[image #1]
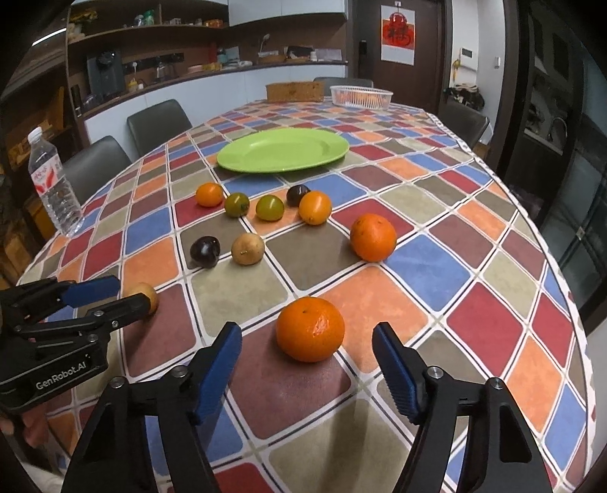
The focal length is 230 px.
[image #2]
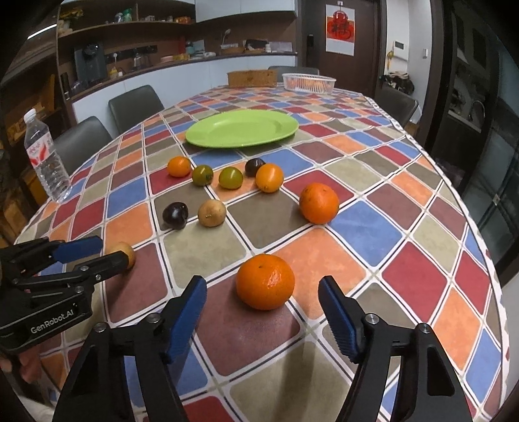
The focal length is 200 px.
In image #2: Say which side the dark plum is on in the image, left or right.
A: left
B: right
A
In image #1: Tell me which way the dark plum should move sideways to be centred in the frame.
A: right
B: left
A
